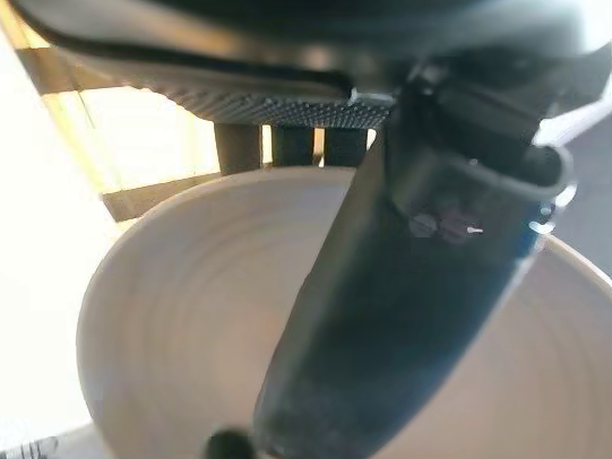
Prompt: Range to the spot at pixel (348, 190) in m?
Response: 0.068

Prompt: Is the spot at pixel (188, 214) less than 0.08 m away from where the picture was taken? (Y/N)
Response: N

Prompt: Is the spot at pixel (244, 5) further back in the scene than the spot at pixel (252, 197)? (Y/N)
Response: N

Prompt: How far into the scene is the spot at pixel (379, 301), counting from the camera in m?
Response: 0.063

Prompt: Please report the distance between the lens and the spot at pixel (199, 320). Use m.
Response: 0.162

Prompt: From this vantage point, how far off is the spot at pixel (270, 184) in m?
Response: 0.106

Prompt: dist the spot at pixel (188, 214) to the spot at pixel (244, 5) in m?
Response: 0.083

Prompt: Could you tell me how far apart the spot at pixel (348, 190) and the spot at pixel (270, 184) really are in m?
Response: 0.043

